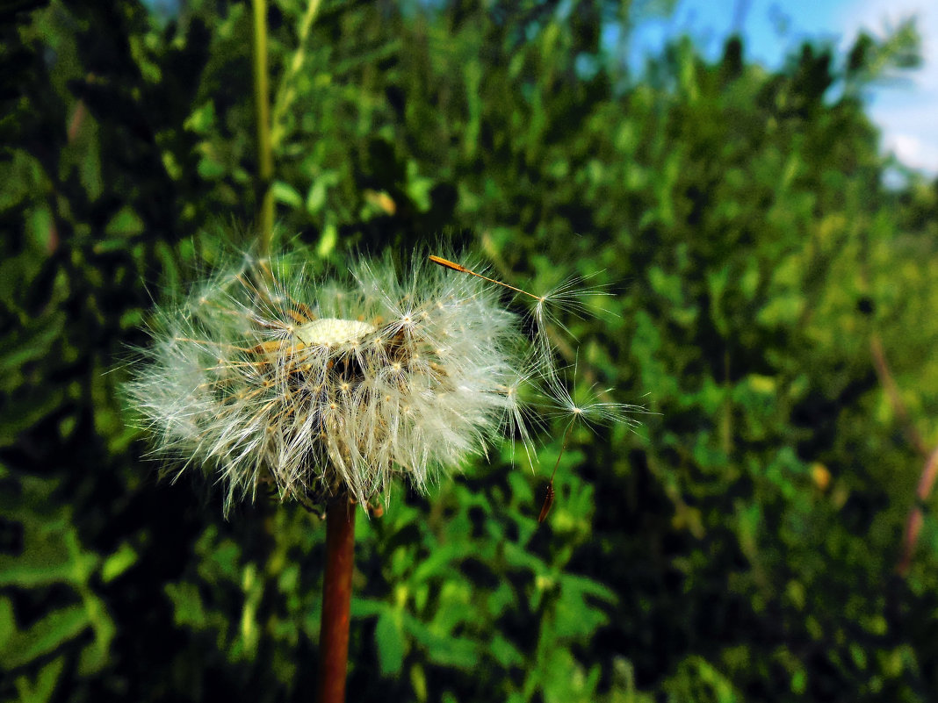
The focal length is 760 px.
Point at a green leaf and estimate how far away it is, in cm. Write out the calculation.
Pixel: (389, 643)
Edges: (387, 609), (391, 675)
Size in the image = sqrt((391 - 387)^2 + (675 - 609)^2) = 66 px
Actual size: about 1.2 cm
Depth = focal length * actual size / size in the image = 760 * 1.2 / 66 = 13.8 cm
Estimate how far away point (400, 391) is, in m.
0.111
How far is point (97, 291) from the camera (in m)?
0.178
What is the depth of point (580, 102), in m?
0.202
